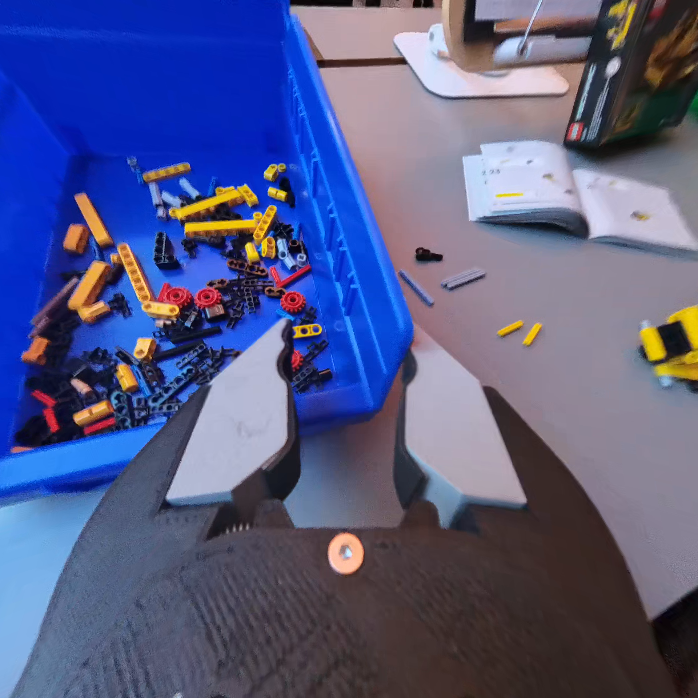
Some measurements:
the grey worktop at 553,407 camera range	8.1 inches
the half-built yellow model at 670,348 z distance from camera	8.3 inches
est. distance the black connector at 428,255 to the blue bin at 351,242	5.2 inches
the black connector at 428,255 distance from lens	9.8 inches
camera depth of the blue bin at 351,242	5.4 inches
